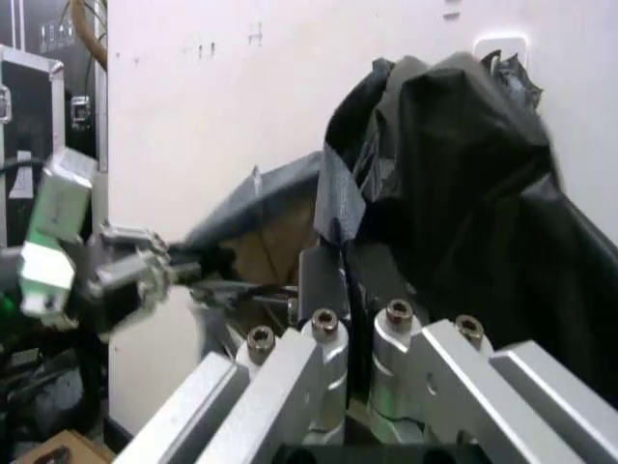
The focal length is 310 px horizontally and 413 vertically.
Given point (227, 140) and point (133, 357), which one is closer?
point (227, 140)

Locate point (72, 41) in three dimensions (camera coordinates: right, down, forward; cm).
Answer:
(-98.4, -61.2, 132.8)

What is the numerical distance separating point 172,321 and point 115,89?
0.404m

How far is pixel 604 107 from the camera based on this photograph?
28.2 cm

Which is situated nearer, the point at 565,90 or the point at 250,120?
the point at 565,90

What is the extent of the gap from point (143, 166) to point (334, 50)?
44.7 cm

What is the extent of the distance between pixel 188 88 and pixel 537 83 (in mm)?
519

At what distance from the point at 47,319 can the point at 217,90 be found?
15.11 inches

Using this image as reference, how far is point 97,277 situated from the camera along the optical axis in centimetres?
23.6

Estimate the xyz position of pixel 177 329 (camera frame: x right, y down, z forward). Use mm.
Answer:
(-250, 141, 616)

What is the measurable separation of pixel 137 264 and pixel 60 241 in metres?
0.053

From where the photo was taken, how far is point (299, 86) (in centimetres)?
44.9

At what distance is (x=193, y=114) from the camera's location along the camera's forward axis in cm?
56.5

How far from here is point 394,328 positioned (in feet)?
0.293

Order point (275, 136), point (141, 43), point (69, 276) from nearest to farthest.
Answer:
point (69, 276), point (275, 136), point (141, 43)

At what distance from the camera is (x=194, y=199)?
0.573 m

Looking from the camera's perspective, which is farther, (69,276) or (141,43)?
(141,43)

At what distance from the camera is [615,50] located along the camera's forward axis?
0.277m

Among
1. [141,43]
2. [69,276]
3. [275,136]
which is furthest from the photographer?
[141,43]

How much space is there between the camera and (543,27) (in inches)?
11.90

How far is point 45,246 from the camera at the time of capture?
0.225 m

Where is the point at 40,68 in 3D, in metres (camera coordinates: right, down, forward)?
(-0.794, -0.371, 0.939)

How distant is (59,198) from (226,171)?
322mm
